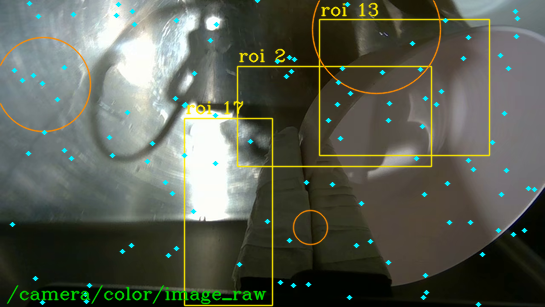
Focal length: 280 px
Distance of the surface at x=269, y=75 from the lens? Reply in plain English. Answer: Its depth is about 19.5 cm.
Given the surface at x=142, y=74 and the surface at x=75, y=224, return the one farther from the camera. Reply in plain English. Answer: The farther one is the surface at x=75, y=224.
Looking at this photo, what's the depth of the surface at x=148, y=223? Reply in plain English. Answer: 24.0 cm from the camera.
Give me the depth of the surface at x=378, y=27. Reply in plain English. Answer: The camera is 19.0 cm from the surface at x=378, y=27.
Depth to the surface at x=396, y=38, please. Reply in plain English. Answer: Roughly 19.4 cm.
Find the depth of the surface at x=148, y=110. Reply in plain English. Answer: 19.7 cm, roughly.
